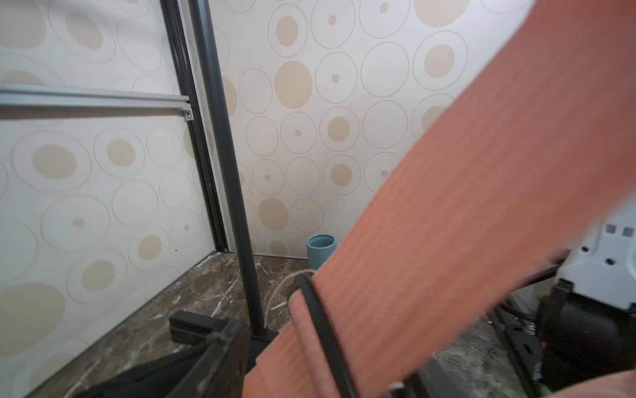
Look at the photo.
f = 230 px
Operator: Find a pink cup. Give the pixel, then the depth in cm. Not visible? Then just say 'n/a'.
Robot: n/a
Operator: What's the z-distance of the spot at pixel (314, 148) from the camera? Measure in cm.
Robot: 62.1
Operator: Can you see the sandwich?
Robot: No.
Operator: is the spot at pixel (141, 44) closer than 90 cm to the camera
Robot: Yes.
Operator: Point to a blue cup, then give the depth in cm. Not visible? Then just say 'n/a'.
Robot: (321, 248), 53.8 cm
